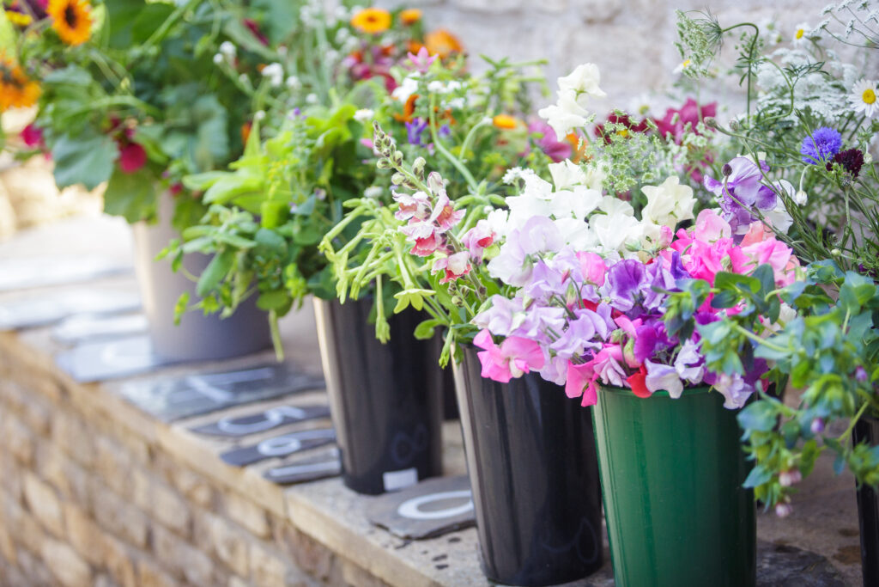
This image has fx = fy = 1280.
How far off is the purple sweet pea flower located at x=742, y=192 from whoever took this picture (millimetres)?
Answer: ~950 millimetres
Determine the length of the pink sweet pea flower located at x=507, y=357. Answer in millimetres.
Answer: ~49 millimetres
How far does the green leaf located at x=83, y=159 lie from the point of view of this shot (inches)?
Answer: ~58.5 inches
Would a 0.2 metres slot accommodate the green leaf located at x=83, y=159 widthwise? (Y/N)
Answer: Y
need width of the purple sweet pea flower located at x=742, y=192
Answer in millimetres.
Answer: ~51 millimetres
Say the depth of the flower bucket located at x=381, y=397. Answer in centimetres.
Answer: ~123.6 centimetres
